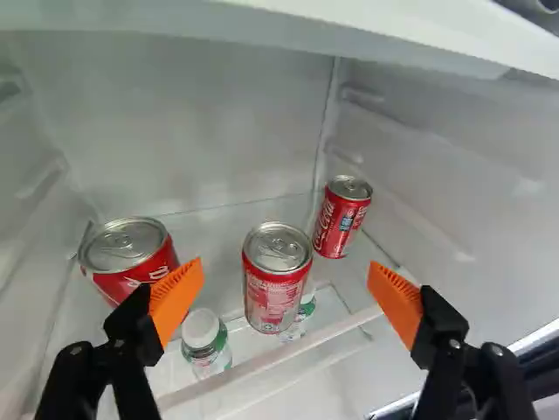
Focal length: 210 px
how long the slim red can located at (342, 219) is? 11.1 centimetres
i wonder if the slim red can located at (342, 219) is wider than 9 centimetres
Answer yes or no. No
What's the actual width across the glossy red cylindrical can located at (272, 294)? 5.0 centimetres
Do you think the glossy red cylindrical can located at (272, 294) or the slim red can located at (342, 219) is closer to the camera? The glossy red cylindrical can
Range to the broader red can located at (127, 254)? 14.1 centimetres
